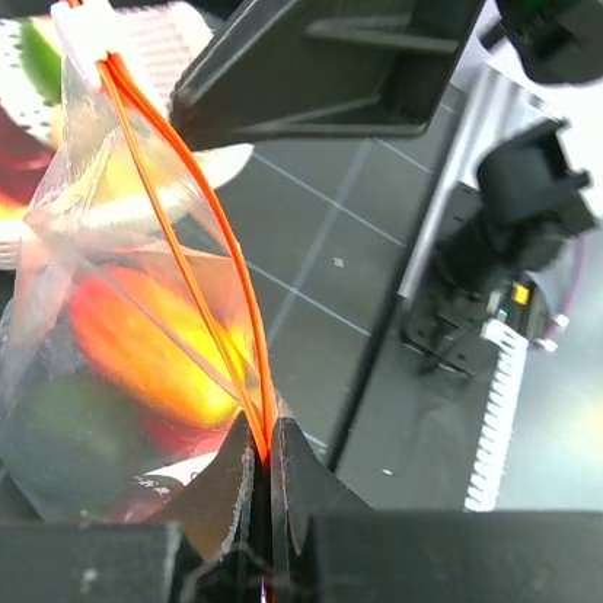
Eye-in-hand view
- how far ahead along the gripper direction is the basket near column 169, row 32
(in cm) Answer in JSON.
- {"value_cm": 38.8}
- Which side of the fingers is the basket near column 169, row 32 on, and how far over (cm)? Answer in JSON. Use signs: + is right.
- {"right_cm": -7.8}
